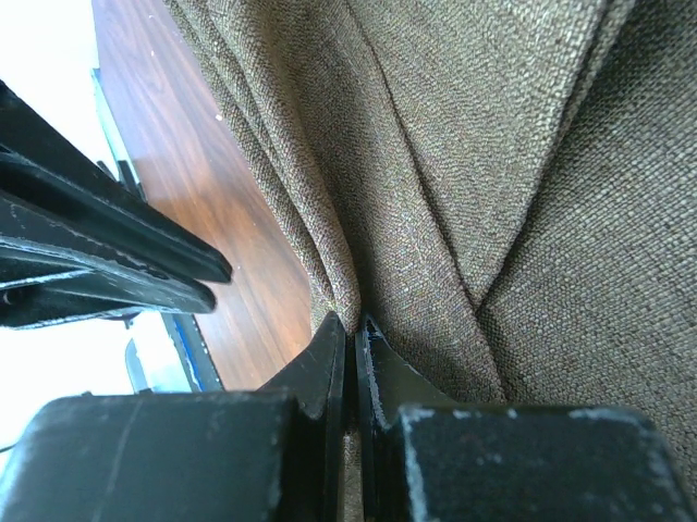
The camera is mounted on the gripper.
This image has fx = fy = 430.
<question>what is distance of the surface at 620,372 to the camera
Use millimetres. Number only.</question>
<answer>85</answer>
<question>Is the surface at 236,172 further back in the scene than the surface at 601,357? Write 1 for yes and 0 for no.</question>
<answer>1</answer>
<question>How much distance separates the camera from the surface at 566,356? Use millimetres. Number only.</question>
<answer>94</answer>
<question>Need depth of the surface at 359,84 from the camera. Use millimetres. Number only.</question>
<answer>127</answer>
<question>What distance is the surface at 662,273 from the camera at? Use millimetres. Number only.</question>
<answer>76</answer>
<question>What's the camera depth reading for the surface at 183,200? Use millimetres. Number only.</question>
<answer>353</answer>
